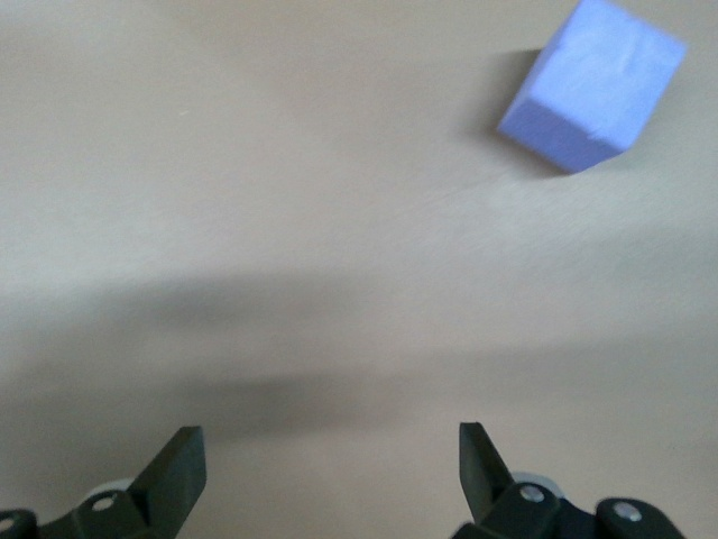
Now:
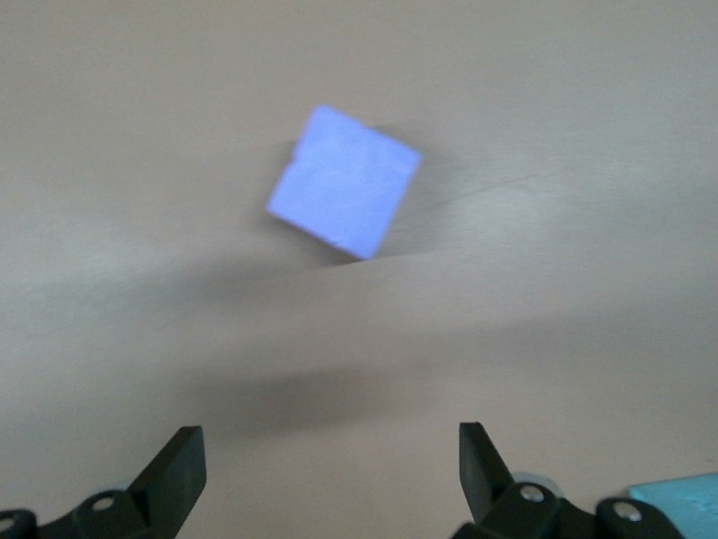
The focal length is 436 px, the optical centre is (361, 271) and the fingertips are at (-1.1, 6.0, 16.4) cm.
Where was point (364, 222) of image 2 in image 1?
[624, 113]
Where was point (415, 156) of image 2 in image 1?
[682, 48]
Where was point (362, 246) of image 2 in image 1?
[623, 135]
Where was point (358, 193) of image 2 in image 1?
[620, 85]
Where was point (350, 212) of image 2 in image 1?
[611, 102]
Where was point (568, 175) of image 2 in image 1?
out of view
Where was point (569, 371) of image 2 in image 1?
out of view
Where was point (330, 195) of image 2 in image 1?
[591, 85]
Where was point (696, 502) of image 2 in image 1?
out of view
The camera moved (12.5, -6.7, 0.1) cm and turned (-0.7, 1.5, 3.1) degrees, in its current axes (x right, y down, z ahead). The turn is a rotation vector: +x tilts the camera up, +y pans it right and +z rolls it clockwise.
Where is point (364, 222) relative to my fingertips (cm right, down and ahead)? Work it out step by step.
In image 1: (624, 113)
Lens distortion: small
Without the rotation = (624, 113) rotated by (0.7, -1.5, -3.1) degrees = (601, 96)
Disparity in x = 601 - 364 = 237 px
Pixels from centre = 601 - 361 = 240 px
Depth = (focal length · move right - pixels from centre · move ahead) / disparity = (436 · 12.5 - 240 · 0.1) / 237 = (5450 - 24) / 237 = 5426 / 237 = 22.9 cm
Right of the camera = (x - centre x) · depth / focal length = (364 - 361) · 22.9 / 436 = 0.2 cm
Down from the camera = (y - centre y) · depth / focal length = (222 - 271) · 22.9 / 436 = -2.6 cm
Offset = (right, down, depth) - fingertips = (0.2, -2.6, 22.9) - (-1.1, 6.0, 16.4) = (1.3, -8.6, 6.5) cm
Is that point where the fingertips would close? no
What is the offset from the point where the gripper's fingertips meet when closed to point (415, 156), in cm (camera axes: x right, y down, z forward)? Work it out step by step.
In image 1: (682, 48)
Lens distortion: small
Without the rotation = (682, 48) rotated by (0.7, -1.5, -3.1) degrees = (654, 29)
Disparity in x = 654 - 415 = 239 px
Pixels from centre = 654 - 361 = 293 px
Depth = (focal length · move right - pixels from centre · move ahead) / disparity = (436 · 12.5 - 293 · 0.1) / 239 = (5450 - 29.3) / 239 = 5420.7 / 239 = 22.7 cm
Right of the camera = (x - centre x) · depth / focal length = (415 - 361) · 22.7 / 436 = 2.8 cm
Down from the camera = (y - centre y) · depth / focal length = (156 - 271) · 22.7 / 436 = -6.0 cm
Offset = (right, down, depth) - fingertips = (2.8, -6.0, 22.7) - (-1.1, 6.0, 16.4) = (3.9, -12.0, 6.3) cm
Is that point where the fingertips would close? no
